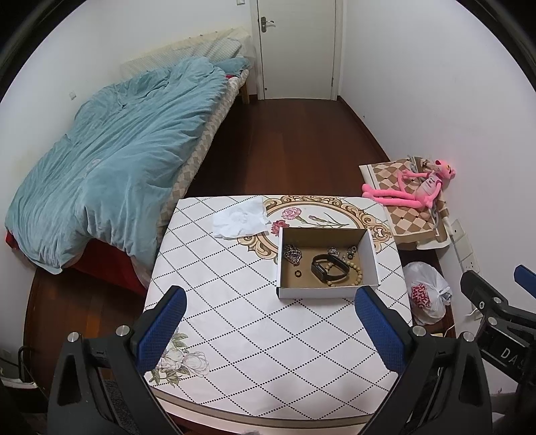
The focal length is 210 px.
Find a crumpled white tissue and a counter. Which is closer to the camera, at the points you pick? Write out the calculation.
Crumpled white tissue: pixel (240, 219), depth ≈ 48.5 cm
Counter: pixel (235, 318), depth ≈ 36.0 cm
Compare the depths: 36.0 < 48.5
Closer: counter
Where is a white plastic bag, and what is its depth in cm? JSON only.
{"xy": [425, 293], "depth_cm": 58.0}
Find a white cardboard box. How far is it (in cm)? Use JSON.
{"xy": [369, 249], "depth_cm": 36.5}
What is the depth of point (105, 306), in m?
0.788
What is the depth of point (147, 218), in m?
0.424
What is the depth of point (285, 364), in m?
0.305
